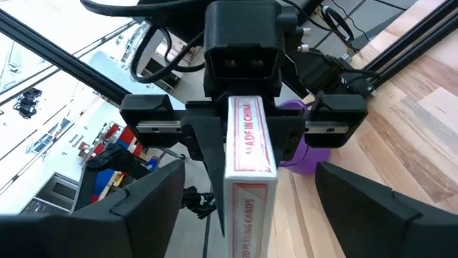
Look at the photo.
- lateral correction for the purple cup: right by 16.1 cm
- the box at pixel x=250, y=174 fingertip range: 2.9 cm
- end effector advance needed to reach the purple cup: 35.7 cm
